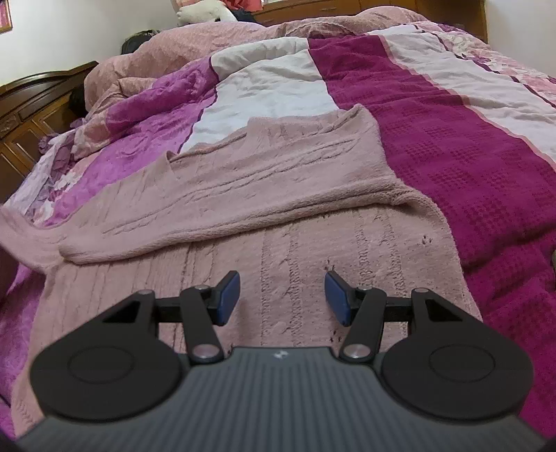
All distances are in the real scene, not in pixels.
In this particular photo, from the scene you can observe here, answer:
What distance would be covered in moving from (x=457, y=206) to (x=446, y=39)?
0.690 meters

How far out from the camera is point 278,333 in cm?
15.2

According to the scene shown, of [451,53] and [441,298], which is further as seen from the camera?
[451,53]

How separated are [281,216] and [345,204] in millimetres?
53

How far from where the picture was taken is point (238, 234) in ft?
0.711

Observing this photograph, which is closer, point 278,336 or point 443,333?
point 443,333

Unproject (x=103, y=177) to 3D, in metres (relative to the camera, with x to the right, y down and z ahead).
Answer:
(-0.380, -0.079, 0.450)

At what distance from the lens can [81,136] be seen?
2.258 feet

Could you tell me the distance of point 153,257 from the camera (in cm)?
22.6

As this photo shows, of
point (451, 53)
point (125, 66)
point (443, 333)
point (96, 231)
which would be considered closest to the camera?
point (443, 333)

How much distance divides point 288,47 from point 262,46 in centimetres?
7.5

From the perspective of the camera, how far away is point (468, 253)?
145mm

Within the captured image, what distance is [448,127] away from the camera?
10.21 inches

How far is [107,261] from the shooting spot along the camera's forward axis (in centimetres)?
24.0

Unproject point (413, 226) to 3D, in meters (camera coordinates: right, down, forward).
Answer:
(0.093, 0.009, 0.168)

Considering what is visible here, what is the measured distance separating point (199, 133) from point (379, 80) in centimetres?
36.0

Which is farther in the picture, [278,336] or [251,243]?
[251,243]

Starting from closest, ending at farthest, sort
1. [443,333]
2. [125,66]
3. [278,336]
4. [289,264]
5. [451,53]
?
1. [443,333]
2. [278,336]
3. [289,264]
4. [451,53]
5. [125,66]

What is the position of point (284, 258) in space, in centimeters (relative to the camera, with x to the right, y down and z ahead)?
(0.2, 3.2, 18.5)

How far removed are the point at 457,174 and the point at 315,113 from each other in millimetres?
238

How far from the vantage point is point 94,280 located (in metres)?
0.227

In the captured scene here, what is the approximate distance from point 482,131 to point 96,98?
1.613 meters

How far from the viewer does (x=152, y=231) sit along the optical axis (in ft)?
0.836
